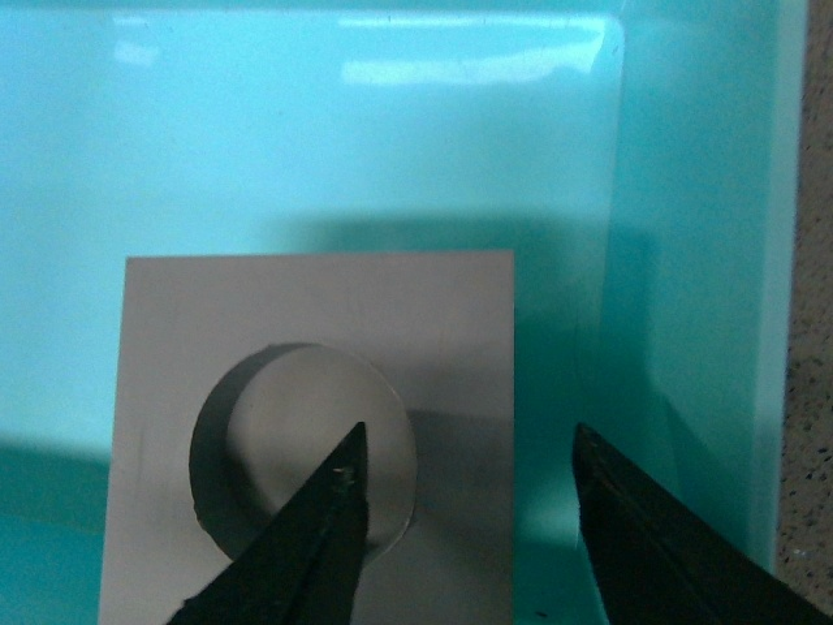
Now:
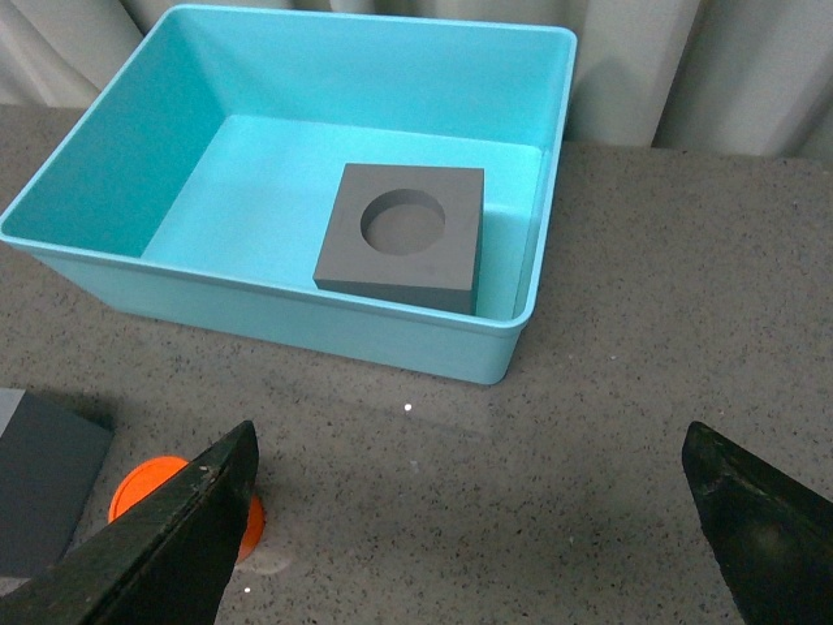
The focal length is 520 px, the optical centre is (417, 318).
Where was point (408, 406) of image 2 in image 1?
out of view
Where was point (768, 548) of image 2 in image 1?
on the gripper
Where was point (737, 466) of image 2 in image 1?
on the gripper
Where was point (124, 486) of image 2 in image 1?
out of view
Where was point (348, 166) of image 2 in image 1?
[132, 263]
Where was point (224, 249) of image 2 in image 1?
[13, 352]
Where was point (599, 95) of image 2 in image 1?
out of view
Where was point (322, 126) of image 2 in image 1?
[137, 20]
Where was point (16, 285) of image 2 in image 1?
out of view
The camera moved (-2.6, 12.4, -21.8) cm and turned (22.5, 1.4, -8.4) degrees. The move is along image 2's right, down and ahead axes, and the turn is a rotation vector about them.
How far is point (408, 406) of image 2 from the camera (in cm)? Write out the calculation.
Same point in image 1: out of view, so can't triangulate
Estimated depth ~ 33.5 cm
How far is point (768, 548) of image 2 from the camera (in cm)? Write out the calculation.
Same point in image 1: it moves with the camera, so can't triangulate
Estimated depth ~ 7.8 cm
